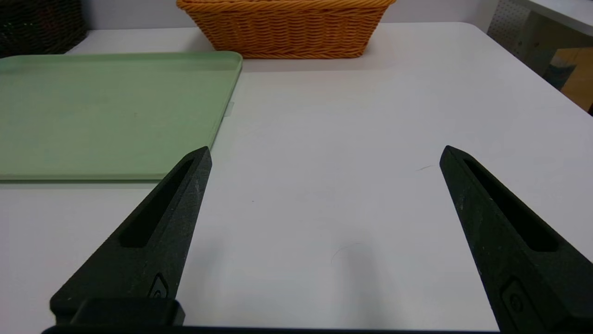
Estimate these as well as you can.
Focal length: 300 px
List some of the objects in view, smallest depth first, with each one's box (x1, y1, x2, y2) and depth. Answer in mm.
green tray: [0, 51, 242, 180], 343 mm
orange wicker basket: [177, 0, 395, 58], 412 mm

